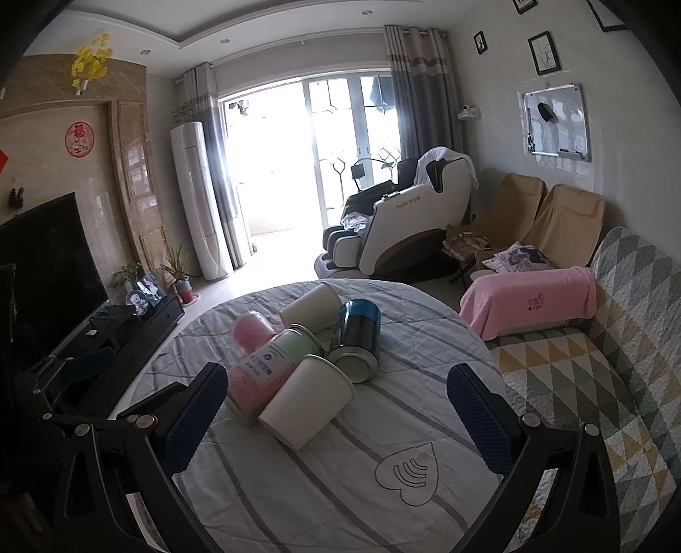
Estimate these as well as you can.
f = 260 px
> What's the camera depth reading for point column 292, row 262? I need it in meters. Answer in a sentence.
The distance from the camera to point column 292, row 262 is 2.70 m.
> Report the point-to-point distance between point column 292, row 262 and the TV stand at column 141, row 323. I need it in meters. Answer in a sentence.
A straight line from point column 292, row 262 to the TV stand at column 141, row 323 would be 1.63 m long.
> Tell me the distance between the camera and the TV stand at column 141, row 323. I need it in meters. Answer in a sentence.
Measured from the camera, the TV stand at column 141, row 323 is 1.47 m away.
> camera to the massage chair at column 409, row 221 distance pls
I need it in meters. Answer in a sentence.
The distance from the camera to the massage chair at column 409, row 221 is 1.70 m.
